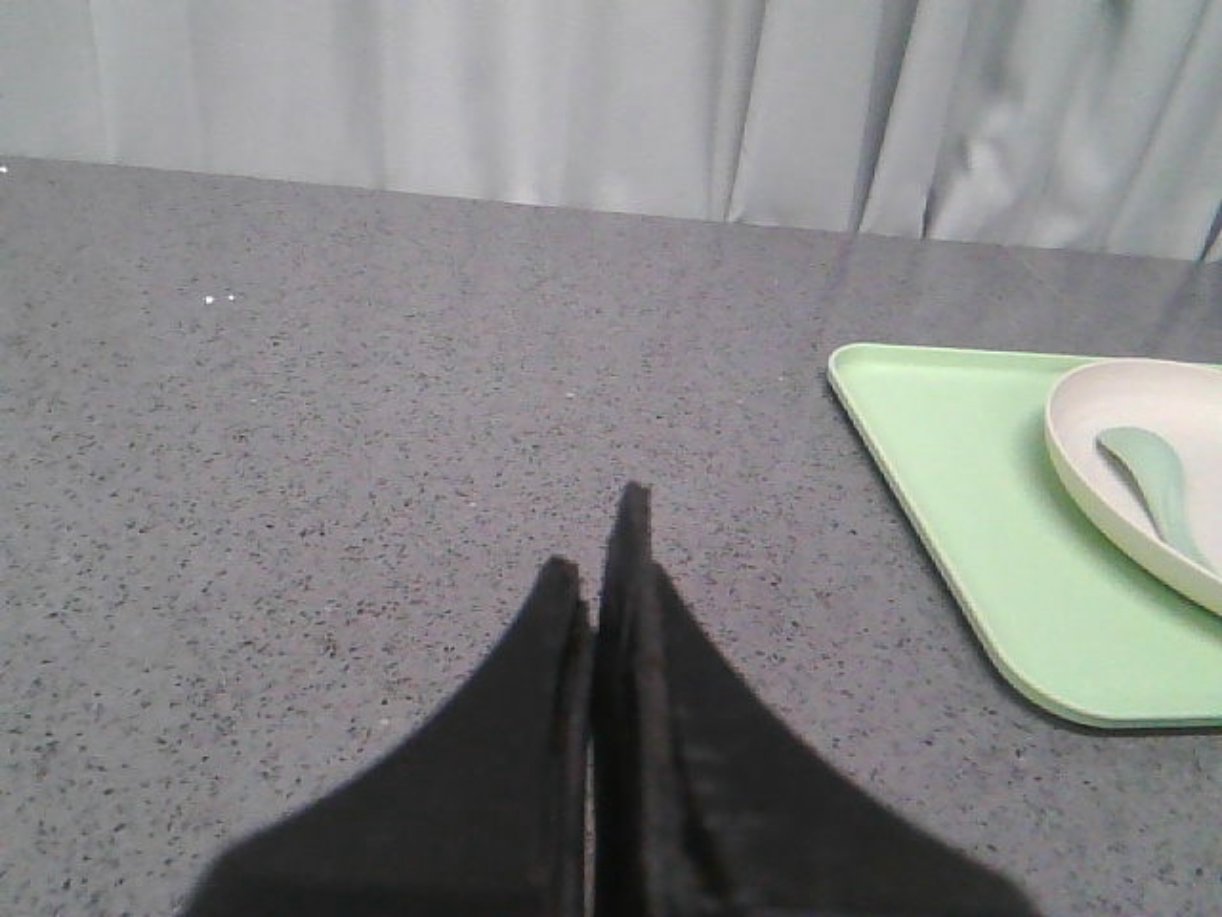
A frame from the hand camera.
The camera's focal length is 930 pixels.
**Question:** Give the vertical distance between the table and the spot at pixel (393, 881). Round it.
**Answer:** 21 centimetres.

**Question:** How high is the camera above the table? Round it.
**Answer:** 27 centimetres.

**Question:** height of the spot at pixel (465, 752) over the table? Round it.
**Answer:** 20 centimetres.

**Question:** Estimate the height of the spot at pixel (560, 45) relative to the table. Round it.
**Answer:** 11 centimetres.

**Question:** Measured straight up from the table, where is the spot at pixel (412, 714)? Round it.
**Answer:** 0 centimetres.

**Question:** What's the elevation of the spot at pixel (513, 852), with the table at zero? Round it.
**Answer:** 21 centimetres.

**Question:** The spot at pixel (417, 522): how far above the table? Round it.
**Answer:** 0 centimetres.

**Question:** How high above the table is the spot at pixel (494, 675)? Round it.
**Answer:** 19 centimetres.

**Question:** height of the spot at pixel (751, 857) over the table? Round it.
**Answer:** 21 centimetres.

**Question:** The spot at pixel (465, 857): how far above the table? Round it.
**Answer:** 21 centimetres.

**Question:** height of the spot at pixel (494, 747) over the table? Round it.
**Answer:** 20 centimetres.

